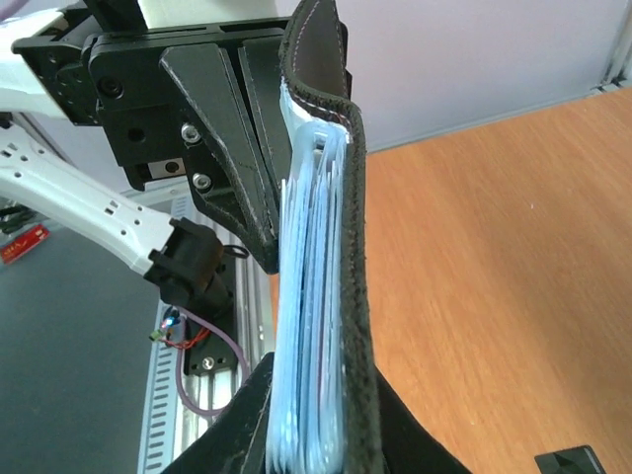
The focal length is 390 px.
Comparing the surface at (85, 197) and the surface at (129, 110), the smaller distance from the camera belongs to the surface at (129, 110).
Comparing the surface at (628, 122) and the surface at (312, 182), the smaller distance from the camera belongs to the surface at (312, 182).
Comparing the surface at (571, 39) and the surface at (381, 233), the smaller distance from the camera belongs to the surface at (381, 233).
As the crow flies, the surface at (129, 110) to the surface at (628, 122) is 75.2 cm.
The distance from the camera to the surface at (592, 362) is 40.8 cm.
